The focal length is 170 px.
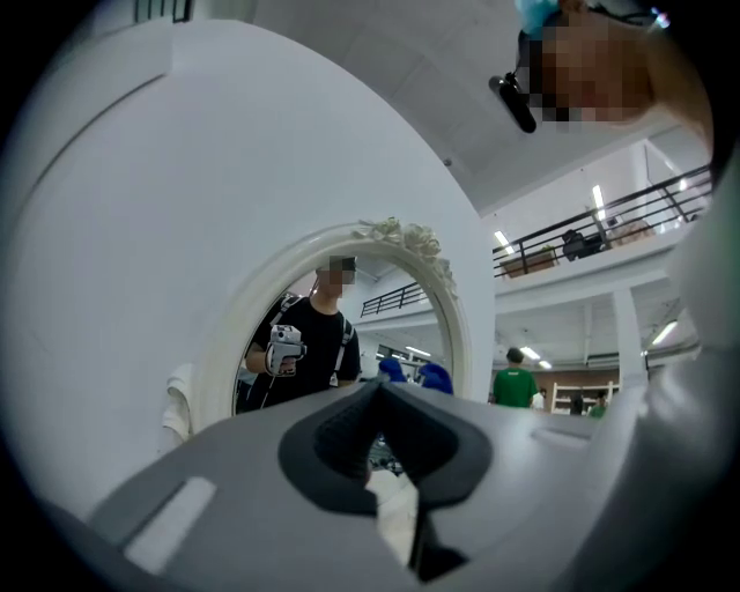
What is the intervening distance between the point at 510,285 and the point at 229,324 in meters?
3.18

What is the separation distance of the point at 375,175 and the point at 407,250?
23.3cm

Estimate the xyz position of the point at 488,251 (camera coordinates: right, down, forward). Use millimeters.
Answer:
(562, -219, 745)

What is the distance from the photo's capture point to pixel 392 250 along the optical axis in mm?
355

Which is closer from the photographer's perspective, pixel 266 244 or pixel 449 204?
pixel 266 244

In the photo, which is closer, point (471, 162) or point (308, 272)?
point (308, 272)

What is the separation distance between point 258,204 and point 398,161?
46.9cm

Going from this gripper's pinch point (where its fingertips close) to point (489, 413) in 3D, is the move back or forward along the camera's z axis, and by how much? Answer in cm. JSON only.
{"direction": "back", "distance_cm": 5.1}

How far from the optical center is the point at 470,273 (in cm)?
55.8

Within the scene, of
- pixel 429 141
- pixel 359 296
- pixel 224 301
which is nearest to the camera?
pixel 224 301

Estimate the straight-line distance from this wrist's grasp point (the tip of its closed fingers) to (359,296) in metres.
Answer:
6.01

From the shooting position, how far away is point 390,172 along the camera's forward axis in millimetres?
443

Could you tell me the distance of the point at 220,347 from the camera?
0.17m

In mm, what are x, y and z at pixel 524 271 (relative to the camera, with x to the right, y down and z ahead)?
(2423, -406, 2265)

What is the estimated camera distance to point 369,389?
0.328 ft

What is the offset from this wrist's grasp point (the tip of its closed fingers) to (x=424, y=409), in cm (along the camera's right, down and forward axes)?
(1.7, 0.0, -3.8)

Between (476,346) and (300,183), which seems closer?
(300,183)

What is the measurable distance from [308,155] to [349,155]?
118 mm

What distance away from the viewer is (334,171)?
1.104ft

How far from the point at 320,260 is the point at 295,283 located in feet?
0.18

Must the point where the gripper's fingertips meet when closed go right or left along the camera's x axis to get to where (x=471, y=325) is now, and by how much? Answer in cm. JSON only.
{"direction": "right", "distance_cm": 29.2}

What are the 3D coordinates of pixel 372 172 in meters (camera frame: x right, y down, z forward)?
(0.000, -0.325, 0.403)

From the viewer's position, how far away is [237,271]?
21.0 centimetres

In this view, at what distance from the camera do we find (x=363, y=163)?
39.3cm

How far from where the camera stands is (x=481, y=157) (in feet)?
9.39

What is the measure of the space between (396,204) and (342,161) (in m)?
0.17

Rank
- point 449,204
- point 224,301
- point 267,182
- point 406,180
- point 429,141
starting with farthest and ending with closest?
point 429,141
point 449,204
point 406,180
point 267,182
point 224,301
